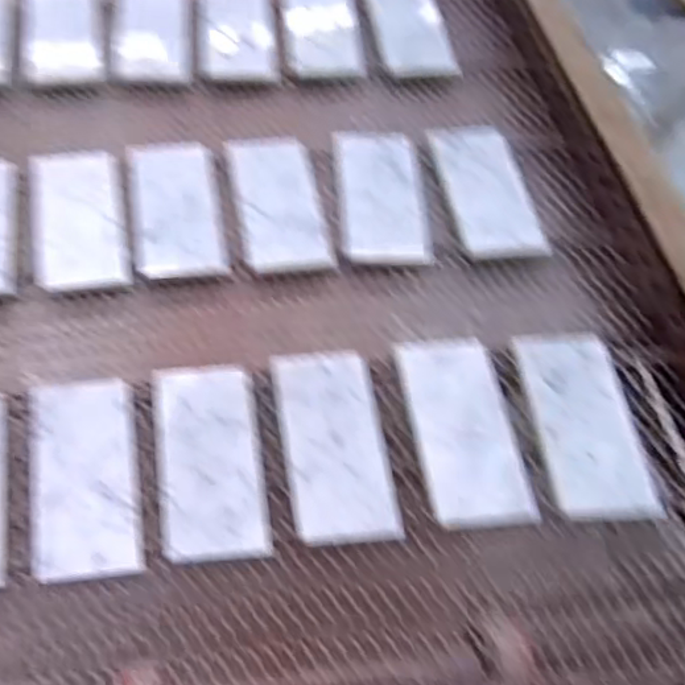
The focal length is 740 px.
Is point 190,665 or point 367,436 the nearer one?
point 190,665

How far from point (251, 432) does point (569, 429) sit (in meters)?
0.27

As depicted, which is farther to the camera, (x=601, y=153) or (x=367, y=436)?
(x=601, y=153)

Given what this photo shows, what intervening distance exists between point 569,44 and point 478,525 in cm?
66.1

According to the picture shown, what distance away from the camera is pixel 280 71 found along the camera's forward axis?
0.84m

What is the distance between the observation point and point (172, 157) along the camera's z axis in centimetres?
73.2

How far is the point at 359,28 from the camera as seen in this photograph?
892mm

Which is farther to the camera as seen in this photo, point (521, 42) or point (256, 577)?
point (521, 42)

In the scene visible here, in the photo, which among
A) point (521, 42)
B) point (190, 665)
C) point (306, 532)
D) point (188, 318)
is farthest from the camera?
point (521, 42)

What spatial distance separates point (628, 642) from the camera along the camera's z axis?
0.62 metres

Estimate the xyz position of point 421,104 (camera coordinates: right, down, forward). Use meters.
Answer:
(0.081, -0.270, 0.852)

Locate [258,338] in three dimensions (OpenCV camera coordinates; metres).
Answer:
(-0.082, -0.005, 0.669)

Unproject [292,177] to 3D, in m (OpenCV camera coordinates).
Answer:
(-0.056, -0.169, 0.747)

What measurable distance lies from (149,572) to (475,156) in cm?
53.8

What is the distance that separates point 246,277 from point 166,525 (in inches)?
9.61

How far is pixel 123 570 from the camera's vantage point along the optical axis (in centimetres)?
54.1

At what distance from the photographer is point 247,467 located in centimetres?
59.2

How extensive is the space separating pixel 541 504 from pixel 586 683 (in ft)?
0.42

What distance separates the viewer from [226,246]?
69.2 cm

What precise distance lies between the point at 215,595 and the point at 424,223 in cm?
39.9

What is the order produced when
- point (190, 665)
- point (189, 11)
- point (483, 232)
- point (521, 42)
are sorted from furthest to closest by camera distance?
point (521, 42) → point (189, 11) → point (483, 232) → point (190, 665)

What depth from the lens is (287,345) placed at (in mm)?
672

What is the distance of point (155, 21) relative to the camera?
2.739 feet
